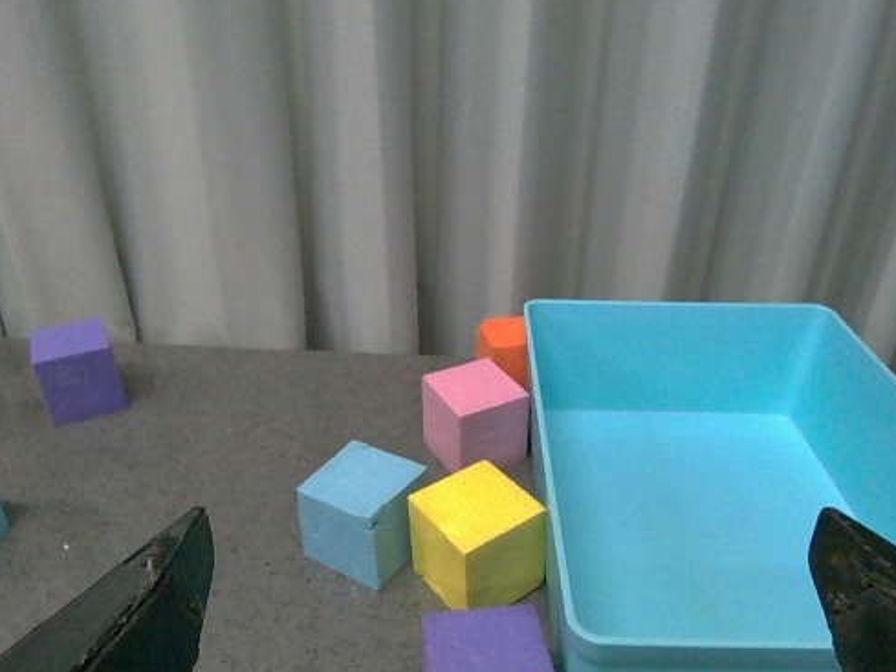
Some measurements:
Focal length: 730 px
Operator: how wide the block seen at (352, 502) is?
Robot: Around 73 mm, I'd say.
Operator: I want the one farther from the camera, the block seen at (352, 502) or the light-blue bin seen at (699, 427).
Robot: The farther one is the light-blue bin.
